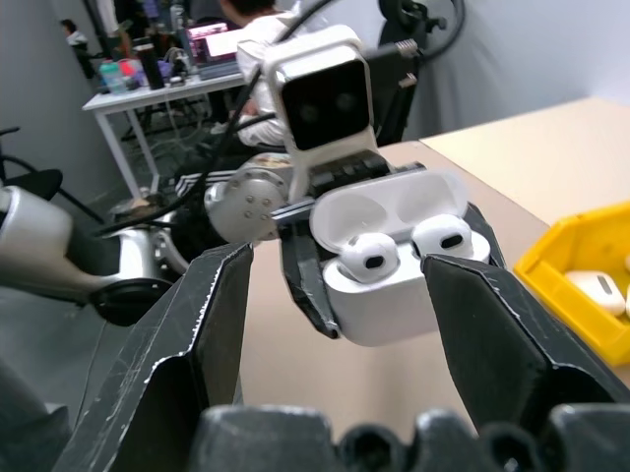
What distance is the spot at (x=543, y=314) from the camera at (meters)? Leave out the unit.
0.066

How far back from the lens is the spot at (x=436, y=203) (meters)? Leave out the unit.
0.148

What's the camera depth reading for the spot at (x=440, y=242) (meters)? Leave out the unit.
0.128

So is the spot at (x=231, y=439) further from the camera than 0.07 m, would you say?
no

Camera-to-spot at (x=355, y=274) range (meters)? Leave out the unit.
0.124

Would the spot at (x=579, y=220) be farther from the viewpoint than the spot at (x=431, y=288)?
yes

